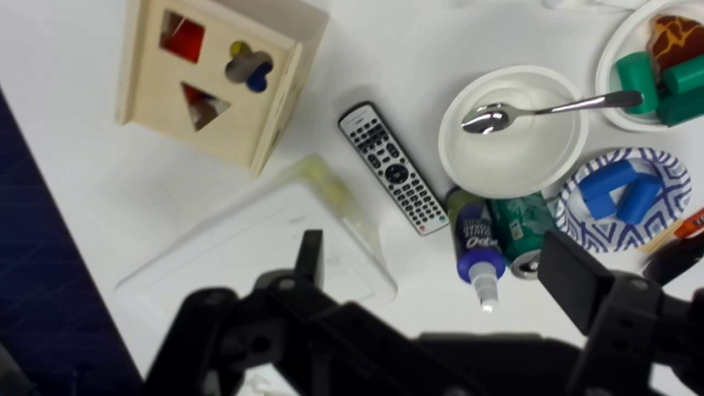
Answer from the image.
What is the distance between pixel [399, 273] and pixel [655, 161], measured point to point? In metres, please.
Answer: 0.359 m
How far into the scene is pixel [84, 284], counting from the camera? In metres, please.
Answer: 1.754 m
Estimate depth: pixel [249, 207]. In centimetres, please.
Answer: 43.9 cm
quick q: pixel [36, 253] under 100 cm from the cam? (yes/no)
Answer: no
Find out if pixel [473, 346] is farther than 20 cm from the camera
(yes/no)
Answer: no
